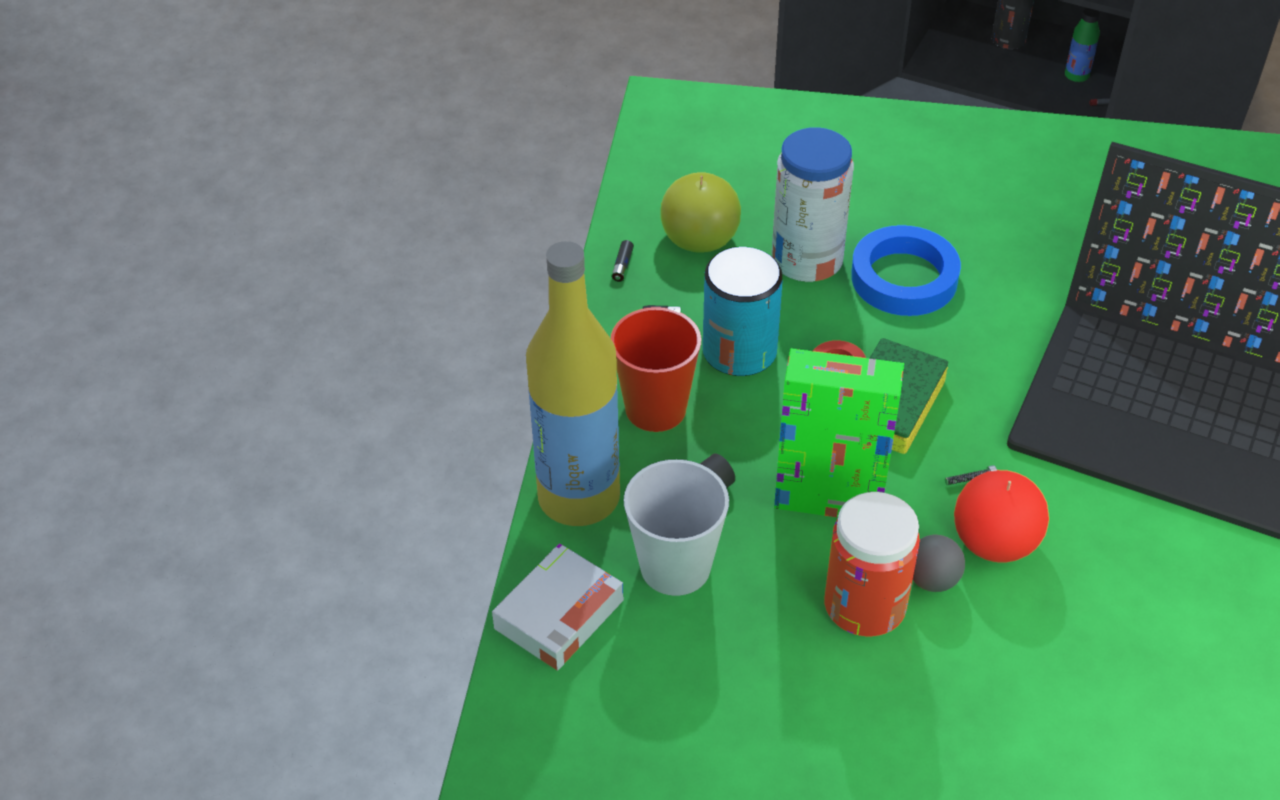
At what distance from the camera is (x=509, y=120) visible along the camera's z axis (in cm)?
308.1

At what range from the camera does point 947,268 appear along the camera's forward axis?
5.555 feet

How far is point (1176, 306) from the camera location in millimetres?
1621

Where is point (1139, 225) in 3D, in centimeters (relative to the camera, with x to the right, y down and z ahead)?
(47.9, -16.7, 159.1)

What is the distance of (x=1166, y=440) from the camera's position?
5.093ft

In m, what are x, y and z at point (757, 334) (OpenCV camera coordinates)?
(0.112, -0.063, 1.583)

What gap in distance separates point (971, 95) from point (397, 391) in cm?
124.9

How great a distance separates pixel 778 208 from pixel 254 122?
1.688 m

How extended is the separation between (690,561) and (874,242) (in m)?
0.479

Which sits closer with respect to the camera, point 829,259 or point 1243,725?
point 1243,725

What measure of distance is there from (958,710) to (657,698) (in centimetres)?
25.0

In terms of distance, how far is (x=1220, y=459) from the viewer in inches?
60.48

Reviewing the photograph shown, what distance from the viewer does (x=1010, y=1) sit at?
311.3 cm

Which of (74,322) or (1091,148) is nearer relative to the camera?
(1091,148)

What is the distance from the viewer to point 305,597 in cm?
236.3

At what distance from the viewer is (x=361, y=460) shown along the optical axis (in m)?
2.533

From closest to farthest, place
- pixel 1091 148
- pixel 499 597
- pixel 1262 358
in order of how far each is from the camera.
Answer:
pixel 499 597
pixel 1262 358
pixel 1091 148
